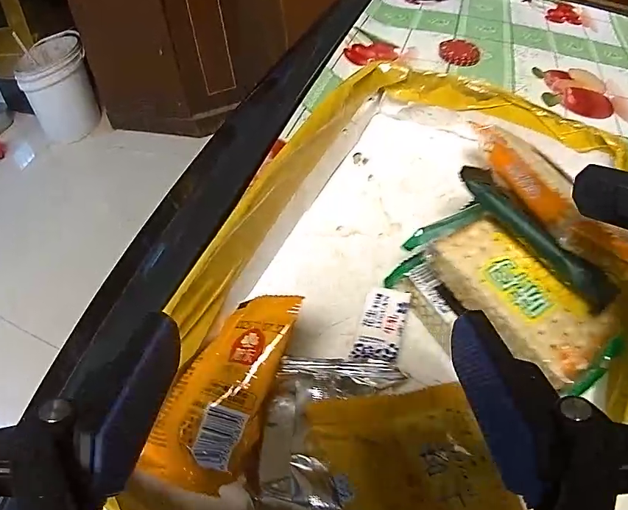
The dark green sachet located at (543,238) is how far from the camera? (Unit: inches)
I'd say 7.1 in.
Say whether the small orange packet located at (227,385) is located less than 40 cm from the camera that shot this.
Yes.
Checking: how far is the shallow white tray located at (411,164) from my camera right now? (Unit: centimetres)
28.4 cm, roughly.
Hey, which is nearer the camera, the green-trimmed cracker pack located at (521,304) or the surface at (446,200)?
Closer: the green-trimmed cracker pack located at (521,304)
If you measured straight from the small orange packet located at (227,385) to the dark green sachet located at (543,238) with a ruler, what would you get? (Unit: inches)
Straight line: 5.7 in.
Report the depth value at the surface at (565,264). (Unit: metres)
It's about 0.173 m away.
